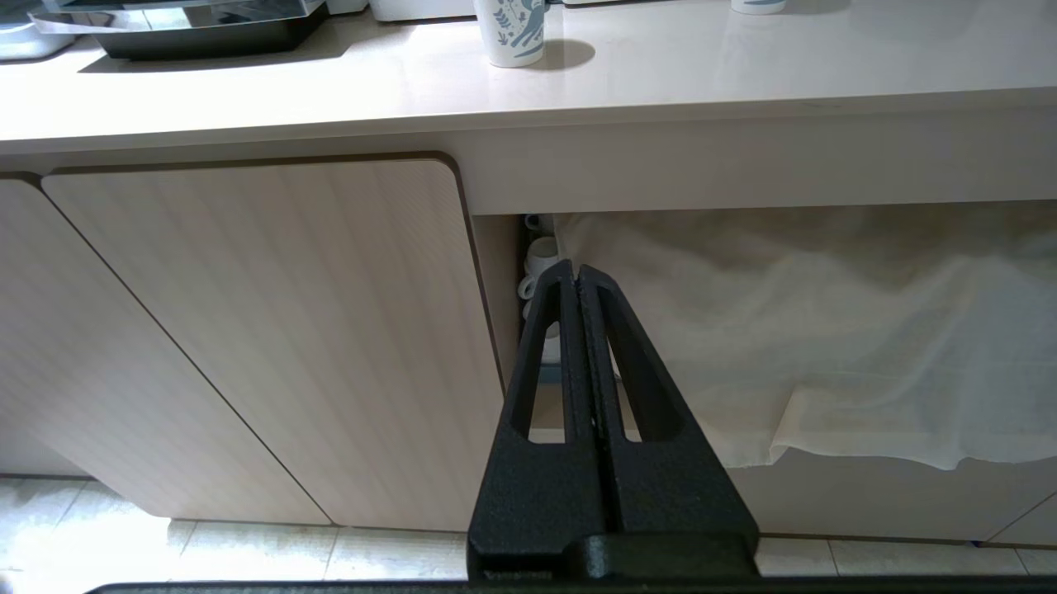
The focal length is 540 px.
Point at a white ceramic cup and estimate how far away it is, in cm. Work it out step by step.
Position in the image: (497, 23)
Endpoints: (481, 33), (542, 33)
Apparent size = 542 - 481 = 61 px
True size ≈ 5.5 cm
Distance from the camera = focal length · true size / apparent size = 540 · 5.5 / 61 = 48.7 cm
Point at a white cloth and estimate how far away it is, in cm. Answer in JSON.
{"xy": [849, 322], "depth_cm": 70.4}
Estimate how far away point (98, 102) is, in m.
0.533
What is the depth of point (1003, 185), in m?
0.458
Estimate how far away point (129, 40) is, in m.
0.577
